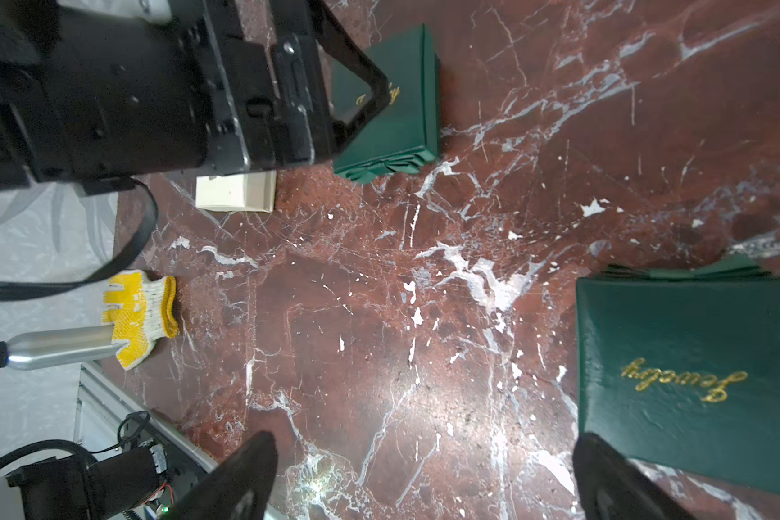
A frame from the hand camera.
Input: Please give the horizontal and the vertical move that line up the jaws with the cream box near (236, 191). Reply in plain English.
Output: For a straight-on approach to the cream box, shift the end effector 7 inches left and 1 inch up.
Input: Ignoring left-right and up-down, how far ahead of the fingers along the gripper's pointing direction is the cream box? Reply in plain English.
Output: The forward distance from the fingertips along the gripper's pointing direction to the cream box is 9 inches.
